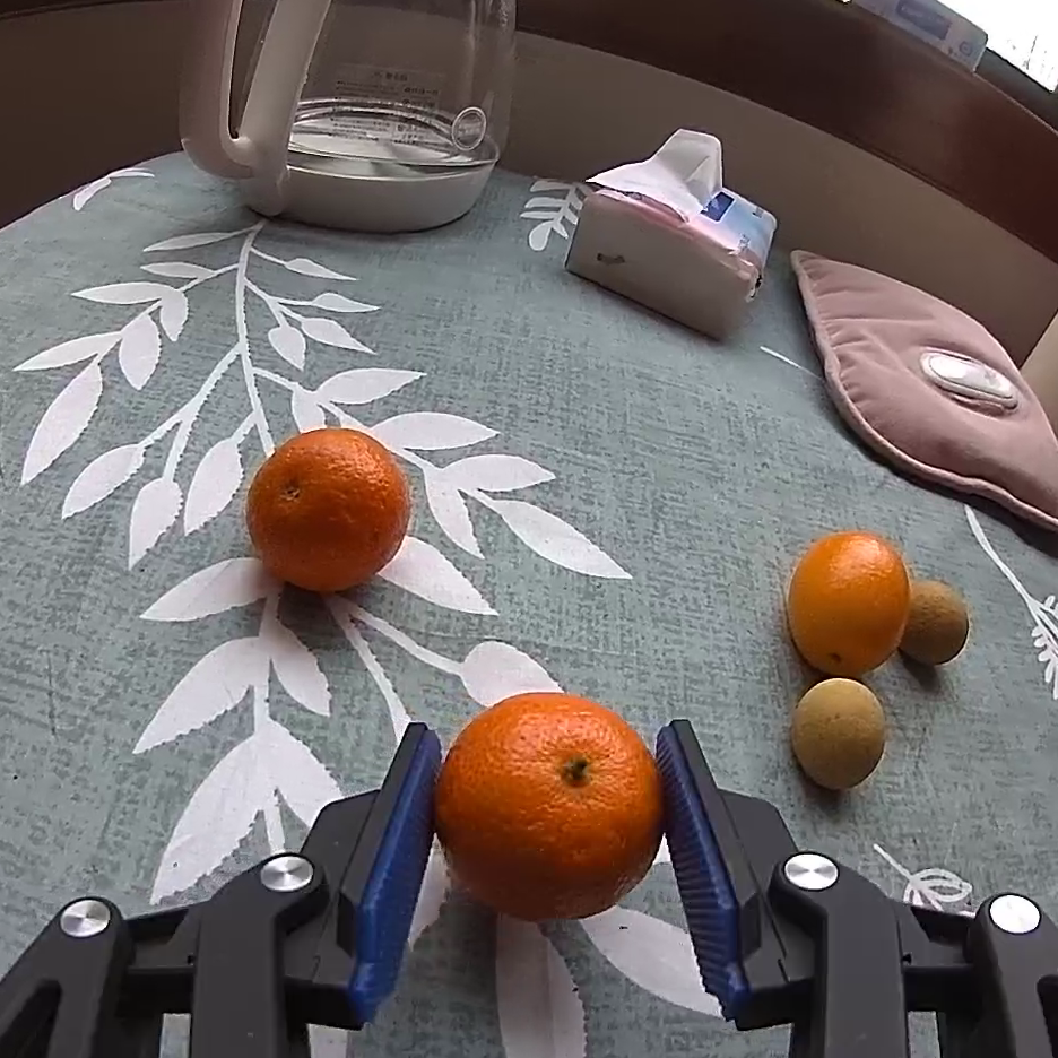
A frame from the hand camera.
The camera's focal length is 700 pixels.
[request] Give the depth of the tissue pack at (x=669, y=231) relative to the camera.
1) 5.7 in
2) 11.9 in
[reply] 2
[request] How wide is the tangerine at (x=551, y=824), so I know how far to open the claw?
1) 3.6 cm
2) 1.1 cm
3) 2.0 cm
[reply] 1
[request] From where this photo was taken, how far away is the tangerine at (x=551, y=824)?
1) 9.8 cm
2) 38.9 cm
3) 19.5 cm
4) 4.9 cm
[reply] 1
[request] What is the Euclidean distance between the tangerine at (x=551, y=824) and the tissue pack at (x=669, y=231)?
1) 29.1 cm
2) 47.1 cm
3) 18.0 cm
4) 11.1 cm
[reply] 1
